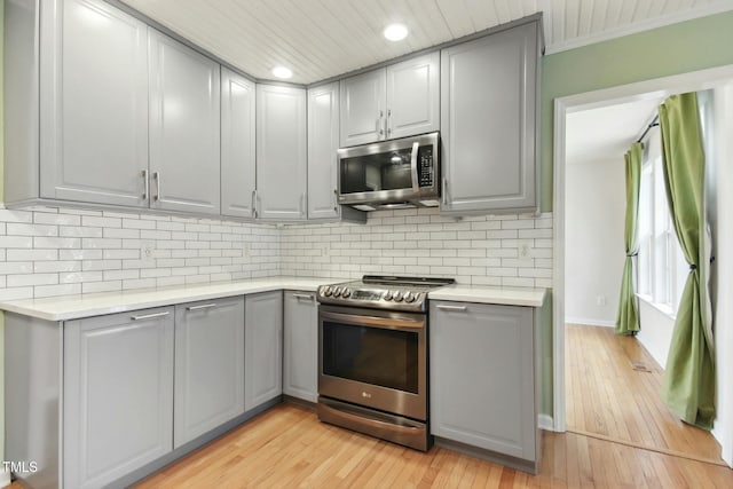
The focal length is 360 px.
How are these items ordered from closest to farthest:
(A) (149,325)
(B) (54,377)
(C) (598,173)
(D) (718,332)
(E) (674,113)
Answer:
1. (B) (54,377)
2. (A) (149,325)
3. (D) (718,332)
4. (E) (674,113)
5. (C) (598,173)

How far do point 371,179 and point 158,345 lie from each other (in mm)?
1693

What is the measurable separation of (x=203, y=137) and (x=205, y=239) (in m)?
0.82

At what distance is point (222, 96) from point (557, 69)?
234 centimetres

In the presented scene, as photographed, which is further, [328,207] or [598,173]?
[598,173]

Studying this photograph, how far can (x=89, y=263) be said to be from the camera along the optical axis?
2.12 m

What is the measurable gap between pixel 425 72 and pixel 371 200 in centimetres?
95

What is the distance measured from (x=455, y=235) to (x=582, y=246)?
4088 mm

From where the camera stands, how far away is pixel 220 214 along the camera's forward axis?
2584 mm

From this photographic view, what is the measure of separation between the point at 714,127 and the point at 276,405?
142 inches

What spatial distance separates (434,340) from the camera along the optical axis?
2.14 meters

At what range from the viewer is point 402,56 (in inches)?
99.9

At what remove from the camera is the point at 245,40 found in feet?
7.61

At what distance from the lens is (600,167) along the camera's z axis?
5.61 meters

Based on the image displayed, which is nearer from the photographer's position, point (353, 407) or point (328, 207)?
point (353, 407)

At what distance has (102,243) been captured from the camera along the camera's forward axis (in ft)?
7.14

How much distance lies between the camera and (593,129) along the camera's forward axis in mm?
4184

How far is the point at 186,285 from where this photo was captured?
263cm

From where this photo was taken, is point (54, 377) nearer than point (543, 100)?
Yes

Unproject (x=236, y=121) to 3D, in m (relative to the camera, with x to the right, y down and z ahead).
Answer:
(-0.99, -0.93, 2.71)

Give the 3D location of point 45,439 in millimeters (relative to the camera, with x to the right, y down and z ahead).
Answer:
(-1448, 878, 1607)

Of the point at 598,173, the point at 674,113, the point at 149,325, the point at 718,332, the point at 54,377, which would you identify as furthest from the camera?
the point at 598,173

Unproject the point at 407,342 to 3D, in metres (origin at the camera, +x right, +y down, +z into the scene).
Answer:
(0.25, 0.61, 2.20)
